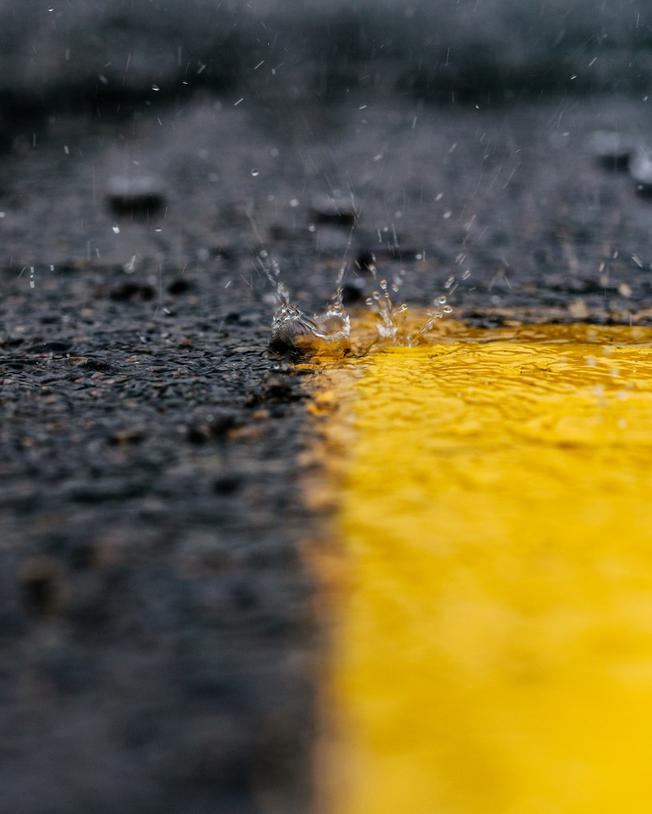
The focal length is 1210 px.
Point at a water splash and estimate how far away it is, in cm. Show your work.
Location: (339, 319)
Endpoints: (272, 321), (452, 311)
Size in the image = sqrt((452 - 272)^2 + (321 - 311)^2) = 180 px
Actual size ≈ 3.0 cm
Distance from the camera = focal length * actual size / size in the image = 1210 * 3.0 / 180 = 20.2 cm
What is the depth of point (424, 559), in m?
0.146
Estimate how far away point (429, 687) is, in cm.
13.5
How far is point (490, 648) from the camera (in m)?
0.138
